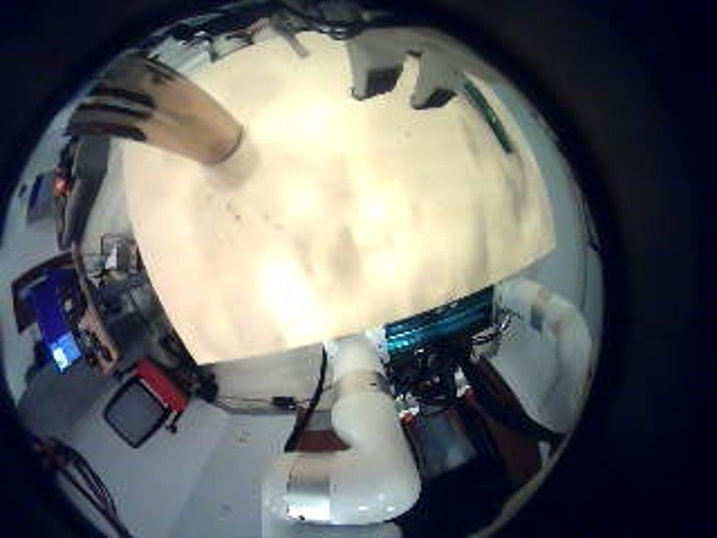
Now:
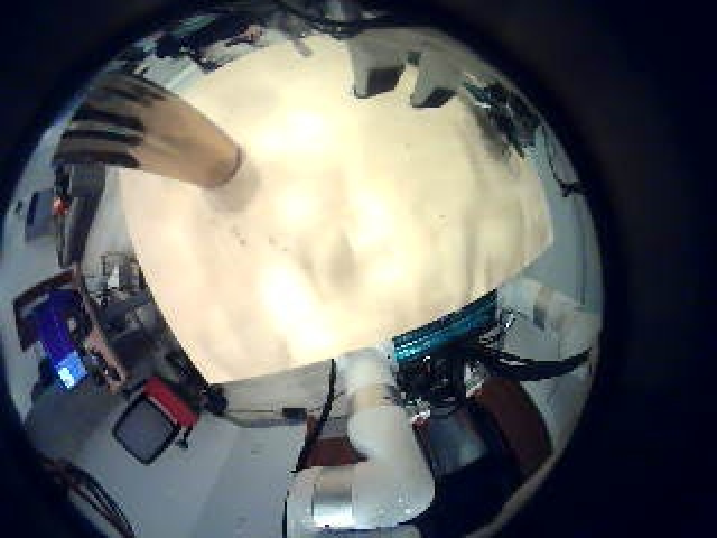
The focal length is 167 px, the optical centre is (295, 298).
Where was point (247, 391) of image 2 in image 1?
[239, 378]
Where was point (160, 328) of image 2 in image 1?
[155, 312]
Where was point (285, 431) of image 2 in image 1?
[274, 421]
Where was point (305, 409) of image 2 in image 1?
[295, 398]
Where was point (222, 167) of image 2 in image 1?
[224, 145]
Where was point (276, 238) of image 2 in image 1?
[272, 218]
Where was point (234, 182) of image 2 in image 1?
[234, 161]
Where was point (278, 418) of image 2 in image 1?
[269, 407]
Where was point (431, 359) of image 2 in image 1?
[423, 353]
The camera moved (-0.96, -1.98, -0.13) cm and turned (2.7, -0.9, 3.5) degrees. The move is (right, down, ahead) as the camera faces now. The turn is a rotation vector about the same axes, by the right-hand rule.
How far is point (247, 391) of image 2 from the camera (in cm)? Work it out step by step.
Same point in image 1: (239, 378)
Lens distortion: too large to triangulate
Depth ≈ 141.2 cm
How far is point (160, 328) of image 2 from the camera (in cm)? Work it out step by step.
Same point in image 1: (155, 312)
Lens distortion: too large to triangulate
Depth ≈ 132.5 cm
